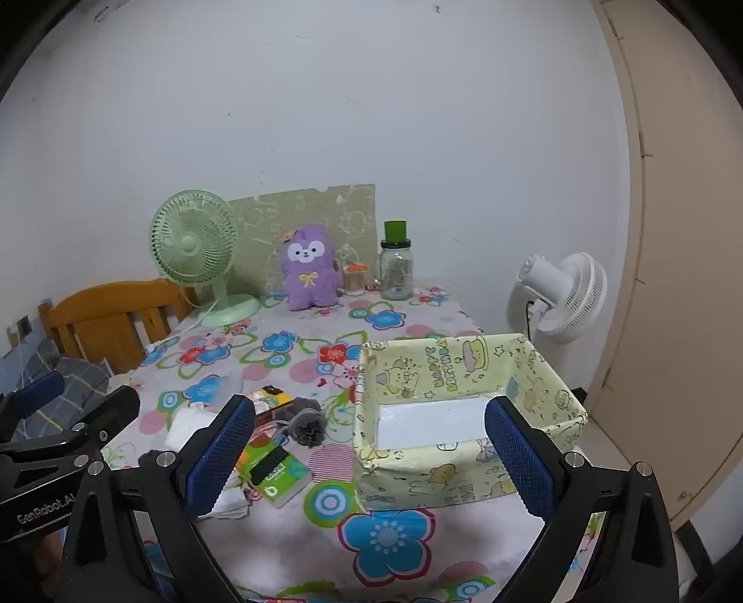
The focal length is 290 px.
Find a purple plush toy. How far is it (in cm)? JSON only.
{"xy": [313, 279], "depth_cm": 65.9}
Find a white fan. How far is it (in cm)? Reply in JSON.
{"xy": [571, 291], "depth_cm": 65.5}
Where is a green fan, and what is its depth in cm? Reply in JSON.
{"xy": [194, 229], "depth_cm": 49.1}
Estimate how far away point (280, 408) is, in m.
0.335
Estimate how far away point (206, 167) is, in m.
0.623
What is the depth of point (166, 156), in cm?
58.1
